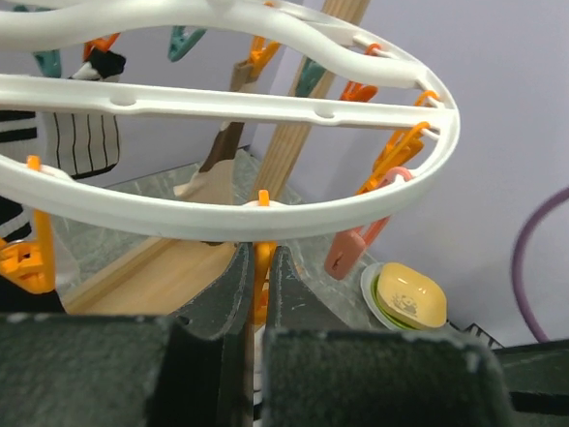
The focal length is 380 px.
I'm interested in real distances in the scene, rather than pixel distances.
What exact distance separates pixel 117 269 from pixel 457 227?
0.650 m

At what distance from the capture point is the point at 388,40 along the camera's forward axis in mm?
732

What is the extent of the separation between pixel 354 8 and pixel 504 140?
1.347 feet

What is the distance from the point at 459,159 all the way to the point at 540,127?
0.467ft

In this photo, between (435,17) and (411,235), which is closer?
(435,17)

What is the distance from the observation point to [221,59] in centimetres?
75.8

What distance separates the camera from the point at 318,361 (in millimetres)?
32

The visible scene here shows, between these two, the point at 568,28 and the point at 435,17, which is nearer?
the point at 568,28

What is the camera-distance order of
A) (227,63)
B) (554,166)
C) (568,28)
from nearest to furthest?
1. (568,28)
2. (554,166)
3. (227,63)

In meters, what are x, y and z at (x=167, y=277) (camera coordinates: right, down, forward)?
(-0.198, 0.108, 0.644)

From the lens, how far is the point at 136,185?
781 mm

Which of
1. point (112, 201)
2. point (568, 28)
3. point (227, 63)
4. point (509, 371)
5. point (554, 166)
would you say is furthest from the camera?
point (227, 63)

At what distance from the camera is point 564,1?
559mm

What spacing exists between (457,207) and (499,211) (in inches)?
3.06

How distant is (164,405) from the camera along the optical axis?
0.122 feet

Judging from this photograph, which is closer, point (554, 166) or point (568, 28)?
point (568, 28)

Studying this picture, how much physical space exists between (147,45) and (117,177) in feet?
0.902

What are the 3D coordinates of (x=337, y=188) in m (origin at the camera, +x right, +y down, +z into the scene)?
(0.129, -0.062, 0.929)

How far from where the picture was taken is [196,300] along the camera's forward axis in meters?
0.091

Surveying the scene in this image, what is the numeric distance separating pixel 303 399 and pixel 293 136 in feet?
1.756

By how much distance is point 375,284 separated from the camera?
0.765 meters

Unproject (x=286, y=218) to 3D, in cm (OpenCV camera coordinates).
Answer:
(0.1, 0.2, 13.2)

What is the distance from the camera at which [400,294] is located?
2.545ft
